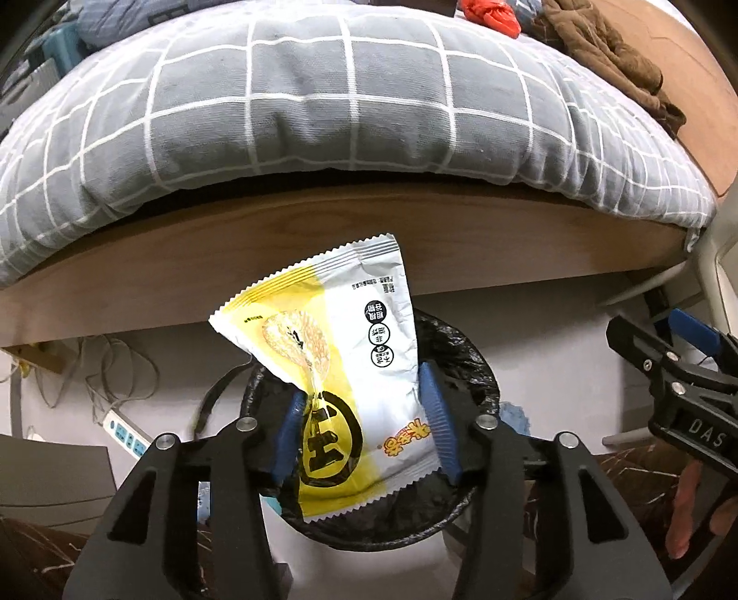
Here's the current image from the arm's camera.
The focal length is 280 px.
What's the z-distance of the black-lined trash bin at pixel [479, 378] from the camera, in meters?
0.292m from the camera.
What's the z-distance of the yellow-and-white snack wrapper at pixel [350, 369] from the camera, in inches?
4.3in, roughly.
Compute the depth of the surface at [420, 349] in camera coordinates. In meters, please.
Around 0.347m.
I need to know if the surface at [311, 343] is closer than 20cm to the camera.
Yep.
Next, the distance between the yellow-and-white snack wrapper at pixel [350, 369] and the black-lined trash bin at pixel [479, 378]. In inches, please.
That's roughly 9.2in.
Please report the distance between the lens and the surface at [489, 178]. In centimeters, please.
Its depth is about 14.5cm.
